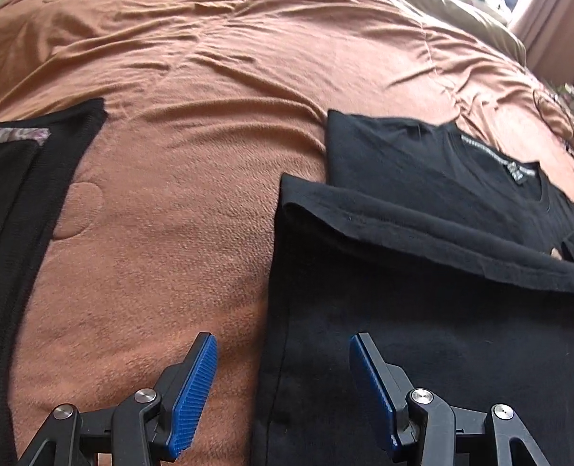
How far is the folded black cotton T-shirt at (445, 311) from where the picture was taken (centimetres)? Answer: about 16.8 cm
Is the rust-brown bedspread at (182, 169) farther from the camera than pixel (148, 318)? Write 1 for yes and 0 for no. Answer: 1
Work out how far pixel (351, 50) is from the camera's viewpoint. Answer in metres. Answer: about 0.406 m
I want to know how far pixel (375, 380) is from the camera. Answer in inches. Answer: about 3.2 in
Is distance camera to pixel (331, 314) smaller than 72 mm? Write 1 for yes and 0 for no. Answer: 0
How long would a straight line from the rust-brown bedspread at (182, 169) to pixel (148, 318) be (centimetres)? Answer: about 11.1 cm
